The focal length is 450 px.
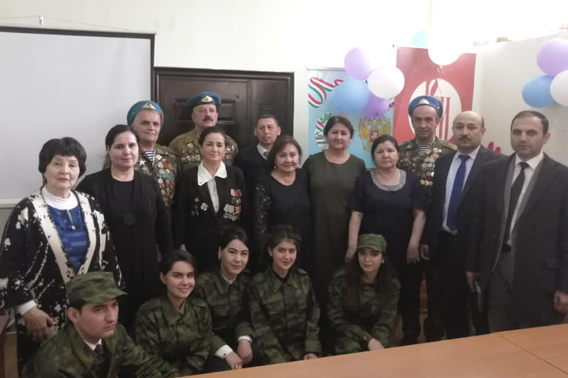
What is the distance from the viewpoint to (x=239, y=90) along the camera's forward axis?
3.68 metres

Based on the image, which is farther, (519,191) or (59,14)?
(59,14)

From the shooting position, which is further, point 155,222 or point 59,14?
point 59,14

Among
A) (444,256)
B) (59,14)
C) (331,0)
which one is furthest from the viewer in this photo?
(331,0)

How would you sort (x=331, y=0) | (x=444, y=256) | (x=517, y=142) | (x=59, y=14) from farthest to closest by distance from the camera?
(x=331, y=0), (x=59, y=14), (x=444, y=256), (x=517, y=142)

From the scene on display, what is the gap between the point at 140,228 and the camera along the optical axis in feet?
7.18

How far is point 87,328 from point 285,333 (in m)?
1.03

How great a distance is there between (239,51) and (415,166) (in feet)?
5.63

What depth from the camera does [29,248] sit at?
1.83 metres

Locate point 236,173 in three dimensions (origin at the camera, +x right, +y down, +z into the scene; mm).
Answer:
(-270, -90, 2584)

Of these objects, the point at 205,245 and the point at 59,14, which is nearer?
the point at 205,245

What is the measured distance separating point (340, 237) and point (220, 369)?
1059 mm

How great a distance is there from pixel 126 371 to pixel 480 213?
1834mm

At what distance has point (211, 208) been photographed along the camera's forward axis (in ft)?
8.06

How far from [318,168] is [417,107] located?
76 cm

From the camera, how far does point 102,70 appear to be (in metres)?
3.16

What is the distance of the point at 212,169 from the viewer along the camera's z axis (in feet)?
8.24

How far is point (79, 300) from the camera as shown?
1.58 metres

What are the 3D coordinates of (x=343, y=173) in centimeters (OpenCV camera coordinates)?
(36, -9, 271)

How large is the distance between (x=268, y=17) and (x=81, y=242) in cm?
250

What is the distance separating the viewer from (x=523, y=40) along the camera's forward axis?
11.8 ft

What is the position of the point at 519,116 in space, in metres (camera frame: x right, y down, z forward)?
(1.14, -0.35, 2.20)

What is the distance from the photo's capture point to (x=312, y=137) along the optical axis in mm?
3740
